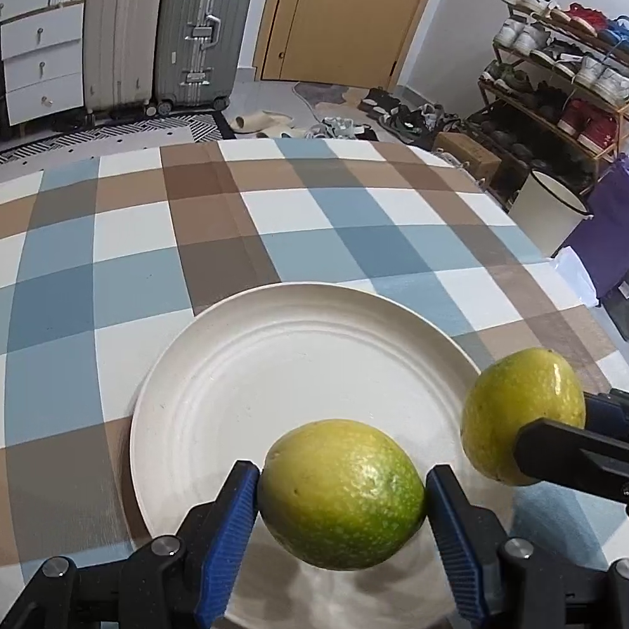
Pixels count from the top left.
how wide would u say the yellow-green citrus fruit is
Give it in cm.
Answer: 4.9
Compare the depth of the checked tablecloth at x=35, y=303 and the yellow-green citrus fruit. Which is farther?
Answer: checked tablecloth
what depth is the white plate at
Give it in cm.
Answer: 21.6
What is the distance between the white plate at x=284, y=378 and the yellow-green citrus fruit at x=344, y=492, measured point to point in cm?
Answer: 12.4
